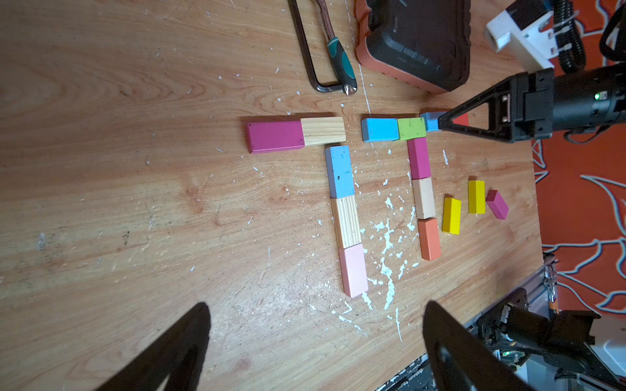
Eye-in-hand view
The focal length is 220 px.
L/R offset to the yellow block at pixel column 451, row 227 from the tips (inches)?
Right 9.2 inches.
so is the magenta block at pixel column 270, row 136 left of the tool tip or what
Reply YES or NO.
YES.
From the camera, how far is the magenta block at pixel column 270, row 136 (inches)?
9.2 inches.
How far must you still advance to be level with the yellow block at pixel column 451, row 227 (inches)?
9.8 inches.
Teleop check — nudging the hand 3 inches forward, would it still be short of the blue block at pixel column 337, row 153? Reply YES or NO.
YES.
